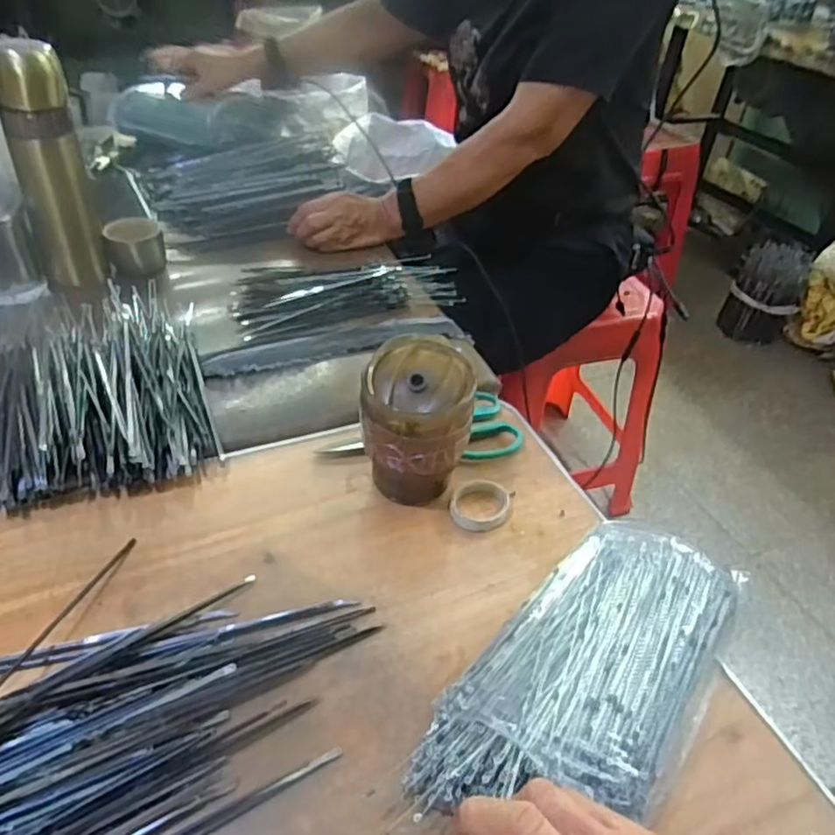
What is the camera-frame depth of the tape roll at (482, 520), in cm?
51.3
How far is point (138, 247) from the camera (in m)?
0.732
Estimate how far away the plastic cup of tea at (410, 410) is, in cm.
50.6
